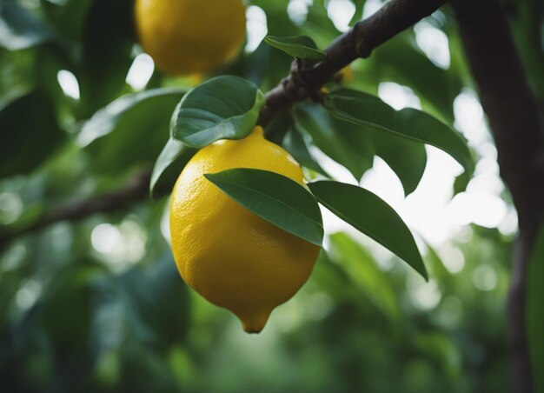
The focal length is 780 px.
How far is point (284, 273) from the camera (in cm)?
34.9
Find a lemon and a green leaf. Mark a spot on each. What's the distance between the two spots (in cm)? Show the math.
Lemon: pixel (237, 235), depth: about 34.2 cm
Green leaf: pixel (400, 122), depth: about 37.0 cm
Difference in the image plane: about 9.2 cm
Depth difference = 37.0 - 34.2 = 2.8 cm
Distance = sqrt(difference in the image plane^2 + depth difference^2) = sqrt(9.2^2 + 2.8^2) = 9.6 cm
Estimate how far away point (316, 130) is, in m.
0.466
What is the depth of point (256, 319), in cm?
36.0
